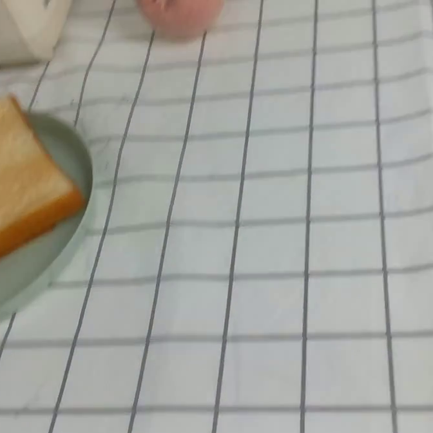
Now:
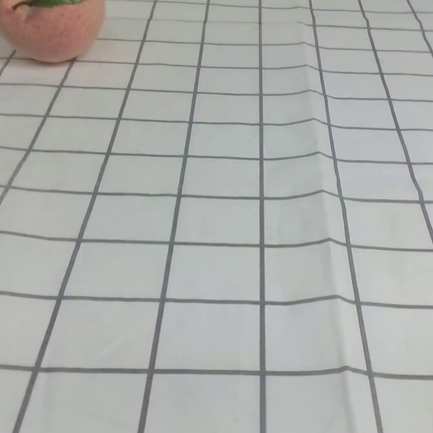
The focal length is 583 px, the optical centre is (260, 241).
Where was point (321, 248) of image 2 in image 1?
[432, 215]
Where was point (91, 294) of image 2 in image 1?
[253, 273]
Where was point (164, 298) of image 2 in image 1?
[307, 273]
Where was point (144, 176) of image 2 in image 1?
[279, 155]
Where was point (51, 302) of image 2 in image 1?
[225, 284]
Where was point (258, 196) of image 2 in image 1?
[377, 164]
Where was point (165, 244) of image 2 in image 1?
[303, 223]
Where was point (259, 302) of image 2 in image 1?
[382, 271]
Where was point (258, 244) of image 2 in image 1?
[379, 214]
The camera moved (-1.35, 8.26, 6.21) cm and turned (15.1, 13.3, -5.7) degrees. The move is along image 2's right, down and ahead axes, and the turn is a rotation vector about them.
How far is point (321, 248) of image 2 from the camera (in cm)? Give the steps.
Match in image 1: (432, 215)
Lens distortion: small
With the camera's turn undone = (432, 215) rotated by (-15.1, -13.3, 5.7) degrees = (288, 380)
Parallax in y = 380 − 248 = 132 px
Pixels from centre = 380 − 241 = 139 px
Depth = (focal length × move down − pixels from centre × move ahead) ÷ parallax = (583 × 8.26 − 139 × 6.21) ÷ 132 = (4815.58 − 863.19) ÷ 132 = 3952.39 ÷ 132 = 29.9 cm
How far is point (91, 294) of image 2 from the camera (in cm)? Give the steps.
Match in image 1: (253, 273)
Lens distortion: small
With the camera's turn undone = (253, 273) rotated by (-15.1, -13.3, 5.7) degrees = (99, 429)
Parallax in y = 429 − 294 = 135 px
Pixels from centre = 429 − 241 = 188 px
Depth = (focal length × move down − pixels from centre × move ahead) ÷ parallax = (583 × 8.26 − 188 × 6.21) ÷ 135 = (4815.58 − 1167.48) ÷ 135 = 3648.1 ÷ 135 = 27.0 cm
